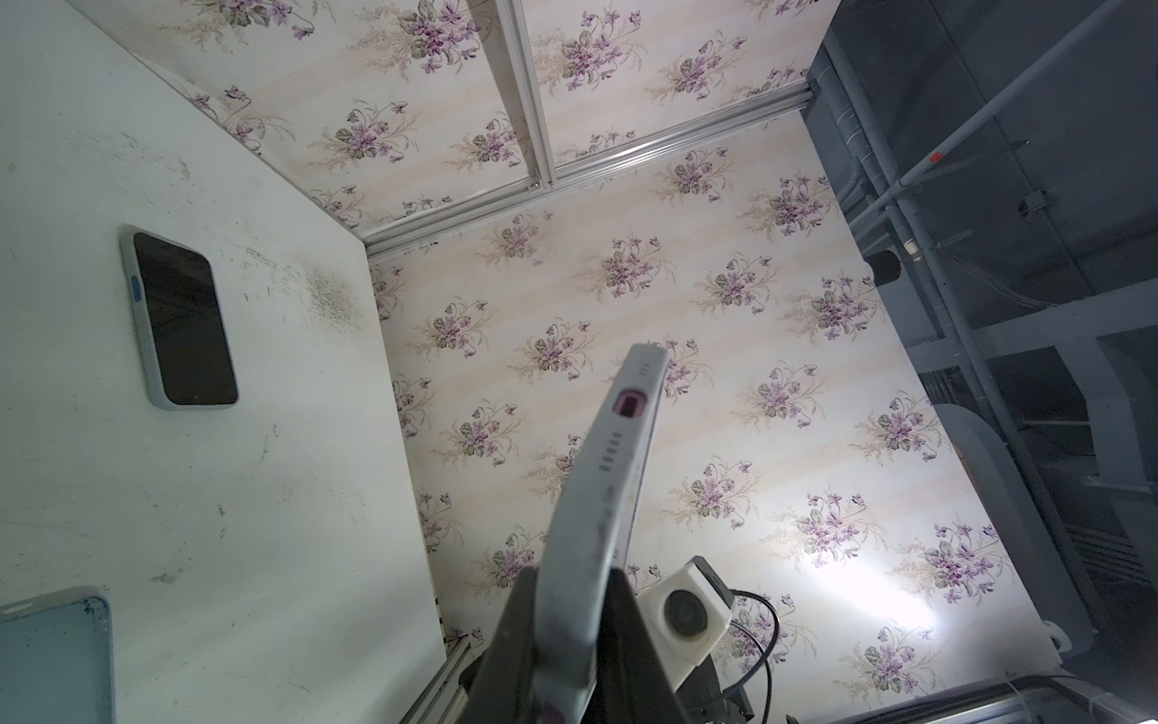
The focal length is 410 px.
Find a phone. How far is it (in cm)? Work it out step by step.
Pixel: (178, 320)
Opposite edges: (161, 237), (197, 408)
Size in the image = sqrt((197 - 161)**2 + (408 - 237)**2) = 175 px
Physical size ~ 15.0 cm
Depth = focal length * physical size / size in the image = 410 * 15.0 / 175 = 35.1 cm
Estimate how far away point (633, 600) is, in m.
0.074
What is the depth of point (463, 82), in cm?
61.5
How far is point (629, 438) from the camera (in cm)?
8.1
